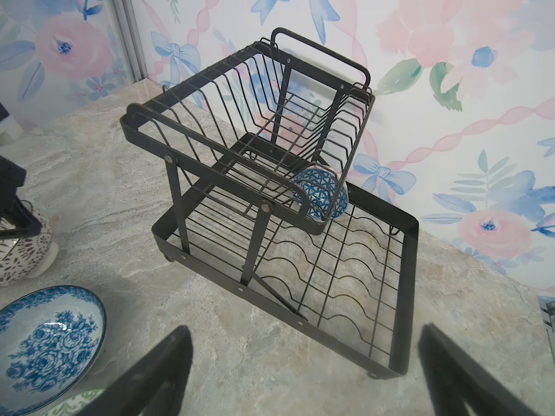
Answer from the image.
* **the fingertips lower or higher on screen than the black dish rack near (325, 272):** lower
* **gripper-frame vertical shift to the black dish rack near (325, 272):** down 0.214 m
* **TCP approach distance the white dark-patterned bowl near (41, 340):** 0.130 m
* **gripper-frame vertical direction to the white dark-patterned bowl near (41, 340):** down
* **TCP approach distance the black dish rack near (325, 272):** 0.272 m
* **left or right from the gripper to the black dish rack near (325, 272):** right
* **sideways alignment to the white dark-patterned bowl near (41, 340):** left 0.318 m
